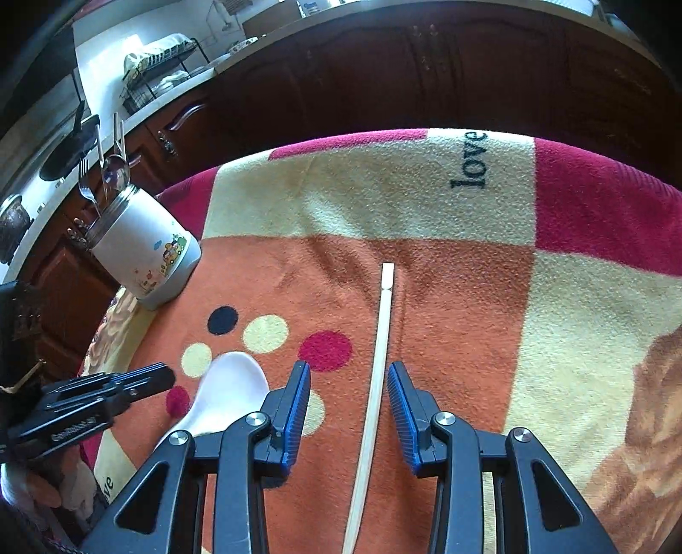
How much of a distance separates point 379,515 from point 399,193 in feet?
0.68

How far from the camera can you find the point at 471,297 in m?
0.15

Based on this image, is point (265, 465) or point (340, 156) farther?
point (340, 156)

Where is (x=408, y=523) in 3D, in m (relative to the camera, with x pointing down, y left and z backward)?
(0.109, -0.032, -0.093)

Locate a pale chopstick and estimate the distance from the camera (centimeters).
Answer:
[377, 362], 14.6 centimeters

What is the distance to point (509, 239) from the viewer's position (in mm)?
143

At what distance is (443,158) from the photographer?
0.16 m

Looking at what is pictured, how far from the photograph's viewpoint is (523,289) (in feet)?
0.44

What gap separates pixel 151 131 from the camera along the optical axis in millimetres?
574

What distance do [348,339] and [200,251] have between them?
22.9 cm

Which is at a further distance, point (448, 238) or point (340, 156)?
point (340, 156)

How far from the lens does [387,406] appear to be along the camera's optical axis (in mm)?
132

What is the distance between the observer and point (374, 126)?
0.77 metres

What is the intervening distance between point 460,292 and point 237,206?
0.798ft

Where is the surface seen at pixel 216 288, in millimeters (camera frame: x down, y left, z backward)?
(-15, 123, -234)

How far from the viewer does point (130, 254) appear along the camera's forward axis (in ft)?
0.65

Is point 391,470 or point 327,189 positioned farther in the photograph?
point 327,189

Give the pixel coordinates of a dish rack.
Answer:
(162, 64)

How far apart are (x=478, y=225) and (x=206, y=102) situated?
3.721ft
